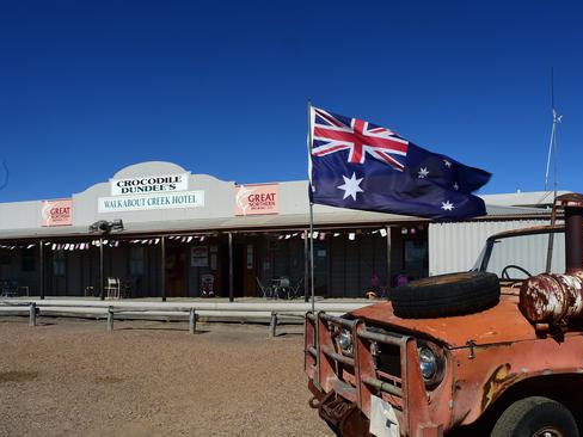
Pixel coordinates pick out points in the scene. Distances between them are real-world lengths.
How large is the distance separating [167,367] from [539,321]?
713cm

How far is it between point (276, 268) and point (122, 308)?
23.6 ft

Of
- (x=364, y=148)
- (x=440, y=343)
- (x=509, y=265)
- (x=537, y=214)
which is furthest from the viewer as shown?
(x=537, y=214)

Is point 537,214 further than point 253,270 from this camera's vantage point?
No

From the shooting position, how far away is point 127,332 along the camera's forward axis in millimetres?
14304

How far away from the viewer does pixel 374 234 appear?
20.3m

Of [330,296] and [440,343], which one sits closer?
[440,343]

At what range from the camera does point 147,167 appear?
23.9m

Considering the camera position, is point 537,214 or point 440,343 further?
point 537,214

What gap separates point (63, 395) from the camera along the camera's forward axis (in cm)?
773

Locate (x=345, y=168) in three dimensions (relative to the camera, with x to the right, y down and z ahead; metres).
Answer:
(0.82, -0.75, 8.98)

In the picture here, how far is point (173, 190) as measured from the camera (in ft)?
77.3

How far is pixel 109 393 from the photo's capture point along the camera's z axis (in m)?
7.82

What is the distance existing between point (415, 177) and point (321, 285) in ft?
39.5

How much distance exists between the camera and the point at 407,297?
163 inches

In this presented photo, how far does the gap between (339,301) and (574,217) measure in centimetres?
1401

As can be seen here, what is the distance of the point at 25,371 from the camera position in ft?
31.1

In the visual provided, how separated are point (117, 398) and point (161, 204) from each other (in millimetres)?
16740

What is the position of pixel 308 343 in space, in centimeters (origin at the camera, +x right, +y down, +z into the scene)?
(15, 111, 529)

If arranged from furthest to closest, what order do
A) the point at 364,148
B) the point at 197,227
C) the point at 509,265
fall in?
the point at 197,227 → the point at 364,148 → the point at 509,265

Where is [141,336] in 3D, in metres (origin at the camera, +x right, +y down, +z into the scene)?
(-3.42, 2.68, 13.53)

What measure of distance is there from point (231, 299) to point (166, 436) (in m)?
12.6

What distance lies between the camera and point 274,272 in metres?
21.8
